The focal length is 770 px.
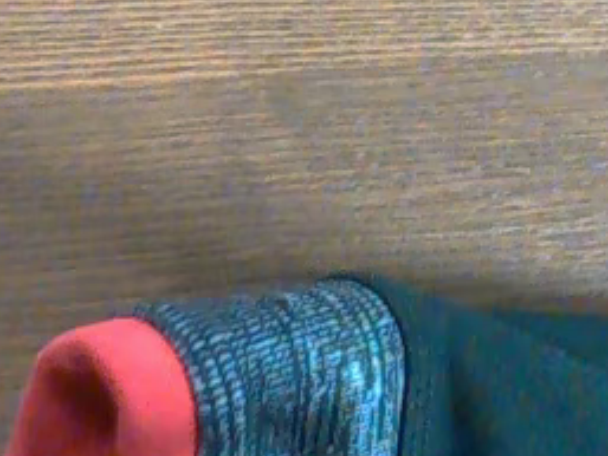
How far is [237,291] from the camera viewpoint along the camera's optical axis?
17.5cm

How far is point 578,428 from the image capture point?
16.8cm

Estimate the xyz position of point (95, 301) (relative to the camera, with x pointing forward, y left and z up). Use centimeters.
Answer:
(16.6, 4.6, -1.6)

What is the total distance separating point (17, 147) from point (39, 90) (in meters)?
0.01

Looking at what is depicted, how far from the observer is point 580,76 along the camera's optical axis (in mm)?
214

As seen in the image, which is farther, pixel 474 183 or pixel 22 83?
pixel 474 183

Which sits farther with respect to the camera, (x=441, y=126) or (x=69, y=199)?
(x=441, y=126)

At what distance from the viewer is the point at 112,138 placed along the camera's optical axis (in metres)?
0.18

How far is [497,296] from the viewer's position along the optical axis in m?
0.19

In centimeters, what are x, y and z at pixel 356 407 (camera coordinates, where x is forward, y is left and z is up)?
(10.9, -0.7, -2.5)

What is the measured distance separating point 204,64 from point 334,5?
0.04 metres

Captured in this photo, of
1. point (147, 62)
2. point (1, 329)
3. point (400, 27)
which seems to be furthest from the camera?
point (400, 27)

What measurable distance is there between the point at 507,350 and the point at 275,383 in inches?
3.28

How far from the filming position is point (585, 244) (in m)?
0.20

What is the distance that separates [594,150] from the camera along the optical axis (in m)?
0.21

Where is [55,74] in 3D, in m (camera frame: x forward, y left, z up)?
(0.178, 0.059, 0.037)

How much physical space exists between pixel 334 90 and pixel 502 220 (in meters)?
0.05

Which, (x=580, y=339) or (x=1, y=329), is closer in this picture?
(x=1, y=329)

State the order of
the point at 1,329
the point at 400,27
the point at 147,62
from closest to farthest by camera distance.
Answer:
the point at 1,329, the point at 147,62, the point at 400,27

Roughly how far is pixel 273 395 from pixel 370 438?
18mm

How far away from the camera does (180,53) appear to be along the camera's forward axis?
0.19 m

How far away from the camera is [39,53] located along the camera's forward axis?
178 mm
